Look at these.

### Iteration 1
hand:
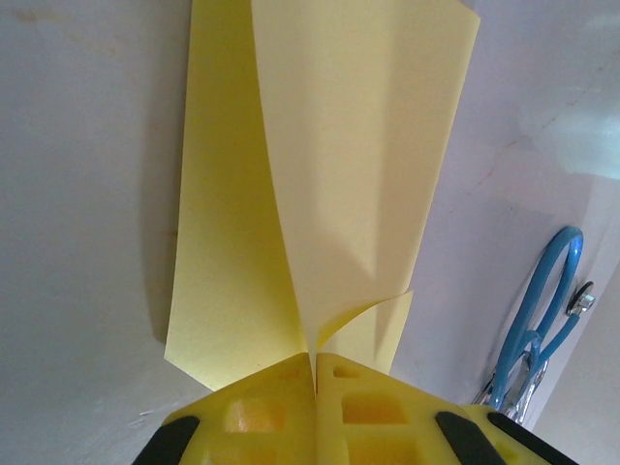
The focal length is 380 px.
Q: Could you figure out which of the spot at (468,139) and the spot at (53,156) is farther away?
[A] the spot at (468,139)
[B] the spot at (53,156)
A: A
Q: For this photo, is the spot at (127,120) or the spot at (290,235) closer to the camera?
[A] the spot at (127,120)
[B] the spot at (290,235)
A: A
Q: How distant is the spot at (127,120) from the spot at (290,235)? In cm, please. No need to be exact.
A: 5 cm

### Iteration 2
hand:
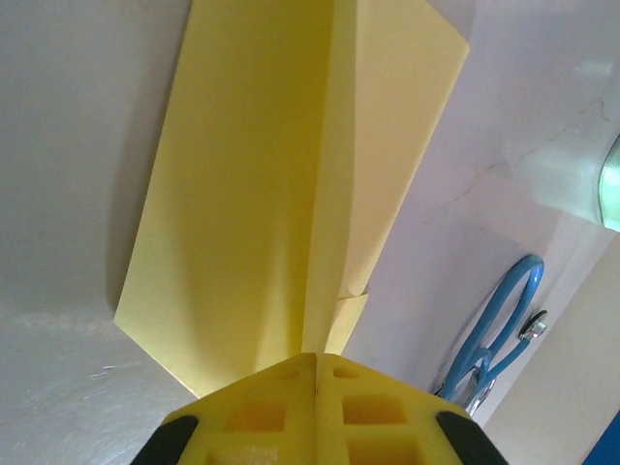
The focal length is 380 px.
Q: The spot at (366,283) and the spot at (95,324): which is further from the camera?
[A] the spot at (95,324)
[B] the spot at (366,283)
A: B
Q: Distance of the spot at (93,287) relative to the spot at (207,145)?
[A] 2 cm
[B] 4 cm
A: B
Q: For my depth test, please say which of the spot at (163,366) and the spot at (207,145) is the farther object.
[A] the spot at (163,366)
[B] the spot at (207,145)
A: A
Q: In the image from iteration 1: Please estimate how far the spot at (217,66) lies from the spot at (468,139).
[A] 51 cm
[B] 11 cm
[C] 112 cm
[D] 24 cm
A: B
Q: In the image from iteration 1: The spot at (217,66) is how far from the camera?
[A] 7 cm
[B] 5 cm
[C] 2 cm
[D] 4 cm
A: A
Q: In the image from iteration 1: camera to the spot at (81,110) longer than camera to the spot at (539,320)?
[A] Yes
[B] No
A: B
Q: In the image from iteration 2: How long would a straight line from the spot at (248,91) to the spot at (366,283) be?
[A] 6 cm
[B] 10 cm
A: B
